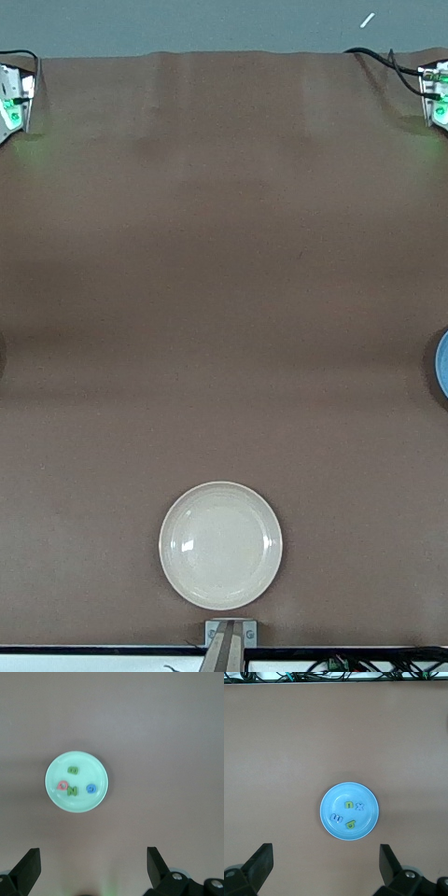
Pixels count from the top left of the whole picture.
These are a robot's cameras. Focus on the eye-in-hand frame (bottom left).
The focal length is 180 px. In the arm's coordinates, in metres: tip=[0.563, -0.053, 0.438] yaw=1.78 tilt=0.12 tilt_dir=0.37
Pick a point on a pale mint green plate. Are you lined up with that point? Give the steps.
Pale mint green plate: pixel (91, 770)
Going straight down, the gripper lands at: (98, 772)
Error right in the picture ≈ -0.022 m
Error up in the picture ≈ 0.008 m
Picture right, in the arm's axes = (cos(yaw), sin(yaw)) = (cos(1.78), sin(1.78)) = (-0.208, 0.978)
Picture up, in the arm's axes = (-sin(yaw), cos(yaw)) = (-0.978, -0.208)
Move = error right · picture right + error up · picture up = -0.022 · (-0.208, 0.978) + 0.008 · (-0.978, -0.208) = (-0.003, -0.023) m
Goal = tip + move = (0.563, -0.053) + (-0.003, -0.023) = (0.560, -0.076) m
Distance to move = √((-0.003)² + (-0.023)²) = 0.023 m
Lined up (within 0.02 m)? 0.023 ≥ 0.02, so no
